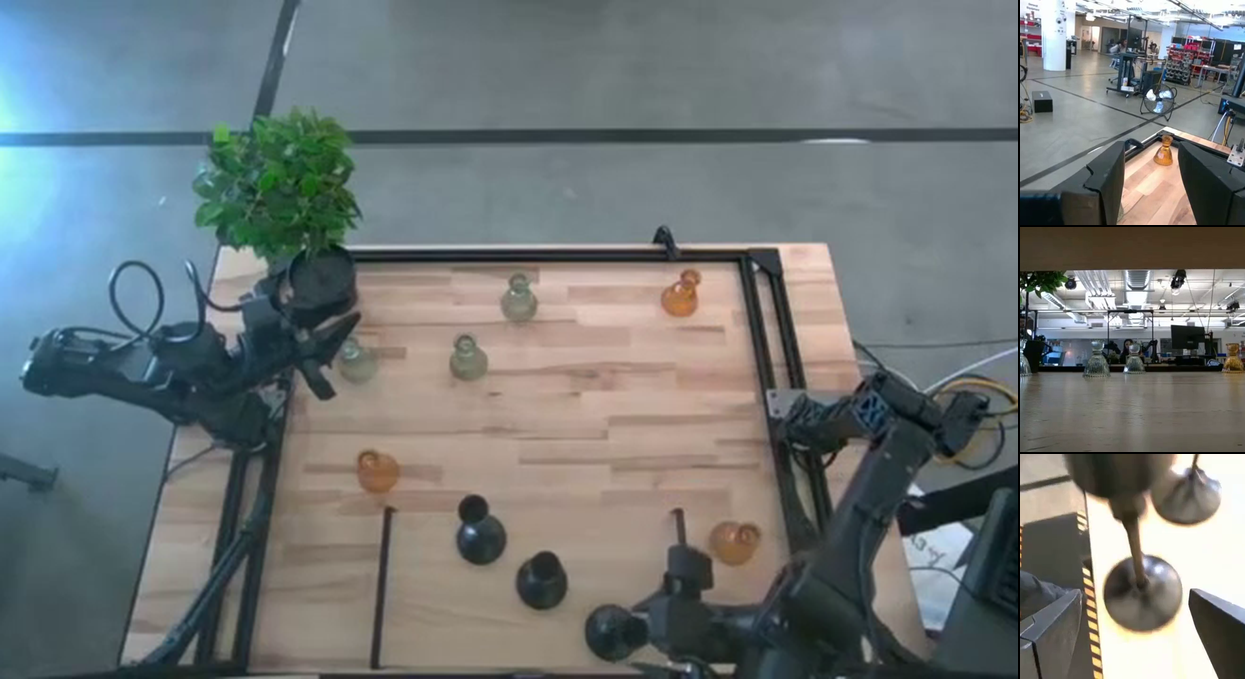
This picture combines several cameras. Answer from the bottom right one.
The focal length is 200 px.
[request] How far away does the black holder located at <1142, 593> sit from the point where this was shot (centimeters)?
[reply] The camera is 15.7 cm from the black holder located at <1142, 593>.
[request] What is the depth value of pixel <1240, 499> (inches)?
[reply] Close to 8.1 in.
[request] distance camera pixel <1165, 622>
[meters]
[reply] Roughly 0.165 m from the viewpoint.
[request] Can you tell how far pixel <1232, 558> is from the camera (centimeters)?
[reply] About 18.6 cm.
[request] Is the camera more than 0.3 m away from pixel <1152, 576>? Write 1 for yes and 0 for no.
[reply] 0
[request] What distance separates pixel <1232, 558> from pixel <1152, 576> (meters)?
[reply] ~0.078 m
